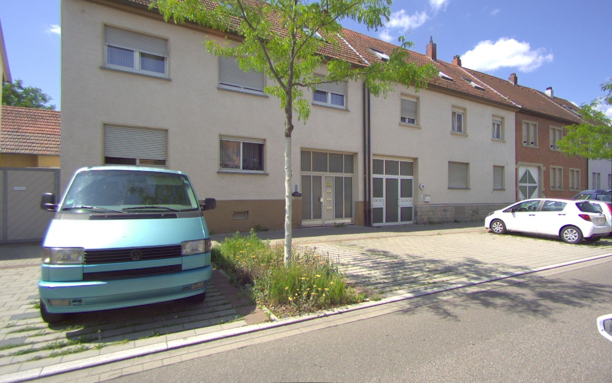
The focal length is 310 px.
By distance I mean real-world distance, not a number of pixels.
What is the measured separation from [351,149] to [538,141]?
17612 mm

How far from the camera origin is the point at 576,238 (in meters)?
11.4

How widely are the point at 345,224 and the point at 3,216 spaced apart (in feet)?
36.8

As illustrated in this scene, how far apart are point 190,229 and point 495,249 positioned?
28.5 ft

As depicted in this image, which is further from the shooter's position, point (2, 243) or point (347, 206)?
point (347, 206)

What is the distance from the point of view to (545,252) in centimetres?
844

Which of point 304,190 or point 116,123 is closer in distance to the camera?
point 116,123

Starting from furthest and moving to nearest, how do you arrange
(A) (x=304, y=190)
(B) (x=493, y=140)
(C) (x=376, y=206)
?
(B) (x=493, y=140)
(C) (x=376, y=206)
(A) (x=304, y=190)

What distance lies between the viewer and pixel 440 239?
10.4 m

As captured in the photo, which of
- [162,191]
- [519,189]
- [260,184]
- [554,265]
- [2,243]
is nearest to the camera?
[162,191]

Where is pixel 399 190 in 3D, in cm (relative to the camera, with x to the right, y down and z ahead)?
(507, -16, 1739)

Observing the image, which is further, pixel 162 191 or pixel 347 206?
pixel 347 206

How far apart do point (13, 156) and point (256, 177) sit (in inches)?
709

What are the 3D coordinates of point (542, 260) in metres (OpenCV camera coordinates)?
(5.67, 1.55, 7.60)

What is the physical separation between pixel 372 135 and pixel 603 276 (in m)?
10.0

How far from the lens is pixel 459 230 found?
43.1 feet

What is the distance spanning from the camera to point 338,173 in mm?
14037

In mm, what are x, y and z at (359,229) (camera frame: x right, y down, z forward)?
(2055, 1364, 12634)

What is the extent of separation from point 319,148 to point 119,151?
731 centimetres

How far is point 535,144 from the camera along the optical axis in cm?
2276

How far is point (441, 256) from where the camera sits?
25.7 feet

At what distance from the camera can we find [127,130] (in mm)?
9733

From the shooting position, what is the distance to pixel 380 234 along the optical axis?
1121 cm
